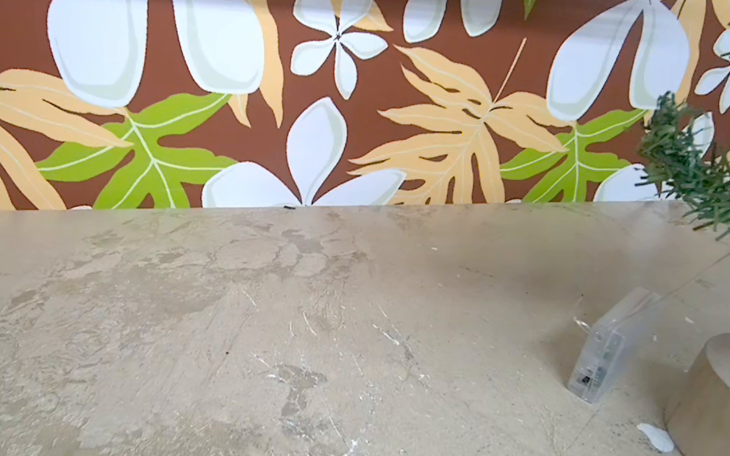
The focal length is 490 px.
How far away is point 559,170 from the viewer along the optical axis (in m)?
0.662

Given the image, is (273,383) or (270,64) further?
(270,64)

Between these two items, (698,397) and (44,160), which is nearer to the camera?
(698,397)

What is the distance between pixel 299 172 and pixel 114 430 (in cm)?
33.8

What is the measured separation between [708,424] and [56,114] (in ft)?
1.715

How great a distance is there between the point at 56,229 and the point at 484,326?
37.2 cm

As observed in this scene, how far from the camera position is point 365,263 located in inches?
17.56

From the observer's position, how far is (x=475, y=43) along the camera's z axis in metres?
0.551

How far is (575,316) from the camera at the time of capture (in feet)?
1.407

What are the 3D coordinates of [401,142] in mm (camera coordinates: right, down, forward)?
(34, -84, 565)

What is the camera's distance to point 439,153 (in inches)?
23.21

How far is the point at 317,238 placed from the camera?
47.3 centimetres

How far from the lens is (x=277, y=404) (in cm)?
28.2

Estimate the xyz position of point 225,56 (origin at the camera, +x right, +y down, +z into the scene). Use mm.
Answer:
(-132, -147, 460)

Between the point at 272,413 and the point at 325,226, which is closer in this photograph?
the point at 272,413

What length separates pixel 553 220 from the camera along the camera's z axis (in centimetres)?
60.2

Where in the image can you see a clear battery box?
[606, 350]
